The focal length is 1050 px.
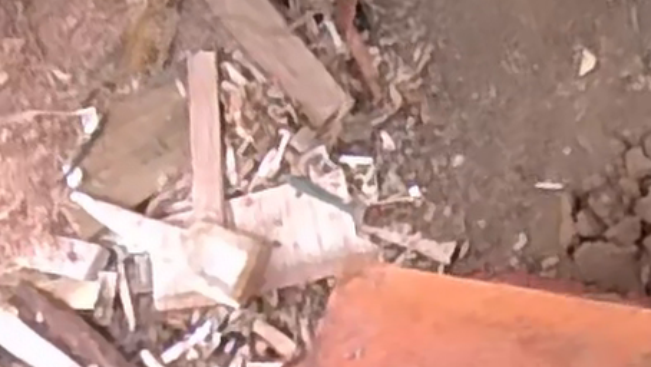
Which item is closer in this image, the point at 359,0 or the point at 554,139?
the point at 554,139

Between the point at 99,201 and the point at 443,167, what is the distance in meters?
0.267

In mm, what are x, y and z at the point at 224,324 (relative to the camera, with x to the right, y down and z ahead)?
(-76, 106, 794)

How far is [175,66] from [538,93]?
0.297 meters

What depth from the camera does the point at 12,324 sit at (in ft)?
2.683

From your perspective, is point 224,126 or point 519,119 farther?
point 224,126

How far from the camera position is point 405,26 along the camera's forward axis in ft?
2.766

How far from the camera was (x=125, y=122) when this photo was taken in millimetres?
848

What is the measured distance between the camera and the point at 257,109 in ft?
2.727

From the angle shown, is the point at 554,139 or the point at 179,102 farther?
the point at 179,102

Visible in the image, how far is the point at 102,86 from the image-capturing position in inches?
33.69

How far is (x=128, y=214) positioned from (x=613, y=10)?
39.5 centimetres

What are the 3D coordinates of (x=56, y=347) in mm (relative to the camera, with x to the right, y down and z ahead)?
(-206, 126, 813)

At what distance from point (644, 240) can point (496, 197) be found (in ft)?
0.360

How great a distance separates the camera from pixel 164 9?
870 millimetres

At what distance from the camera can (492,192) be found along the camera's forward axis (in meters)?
0.763

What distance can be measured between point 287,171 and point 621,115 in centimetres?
25.3

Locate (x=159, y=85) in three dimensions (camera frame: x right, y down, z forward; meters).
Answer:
(-0.135, -0.080, 0.859)

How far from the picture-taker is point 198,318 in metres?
0.801

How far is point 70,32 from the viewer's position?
0.859m

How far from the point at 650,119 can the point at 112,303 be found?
1.396 ft
